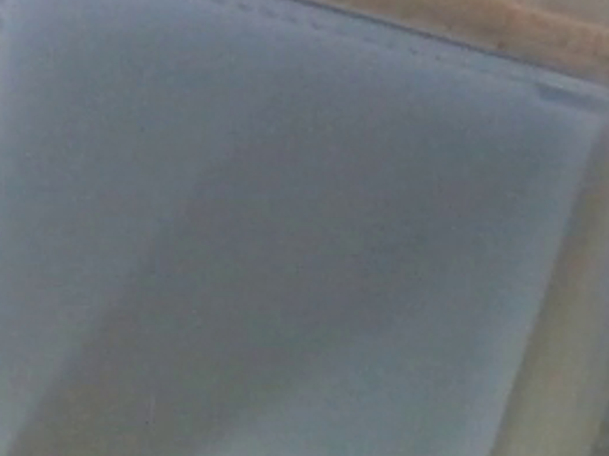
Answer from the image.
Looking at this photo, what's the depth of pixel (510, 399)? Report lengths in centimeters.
8.7
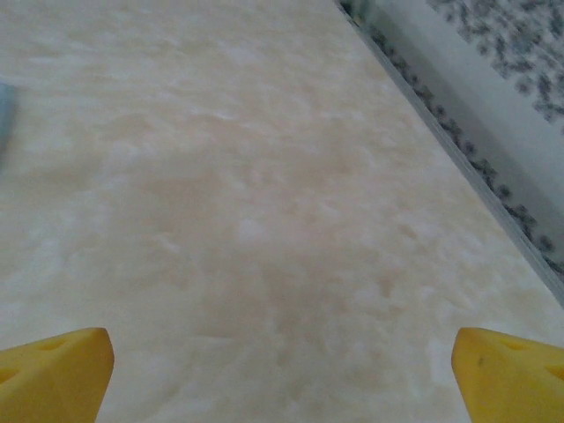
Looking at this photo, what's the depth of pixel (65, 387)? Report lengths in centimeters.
7.4
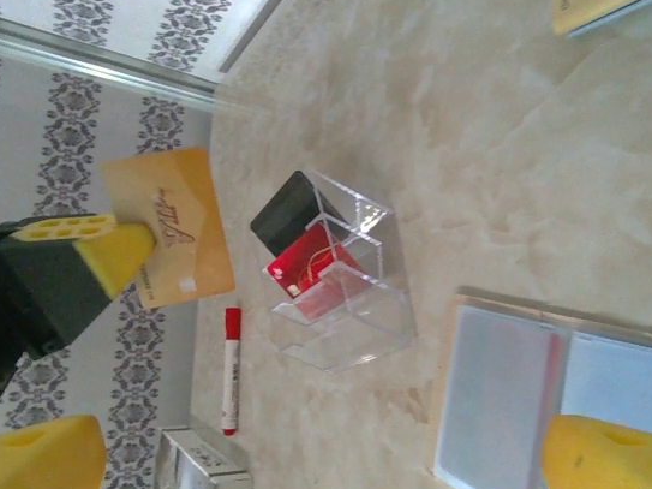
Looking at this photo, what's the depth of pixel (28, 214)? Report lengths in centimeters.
68.1
